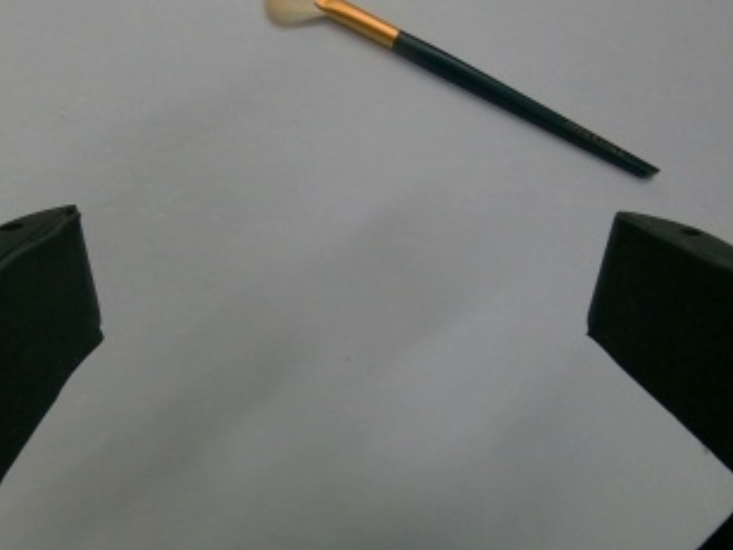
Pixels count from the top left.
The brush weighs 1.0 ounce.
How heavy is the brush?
1.0 ounce
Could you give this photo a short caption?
A dark-handled brush on a pale surface
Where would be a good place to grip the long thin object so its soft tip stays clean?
By the dark handle
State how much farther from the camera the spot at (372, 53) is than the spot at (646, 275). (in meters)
0.115 meters
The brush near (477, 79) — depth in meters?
0.200 meters
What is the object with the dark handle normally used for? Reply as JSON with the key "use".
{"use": "applying or blending makeup or paint"}
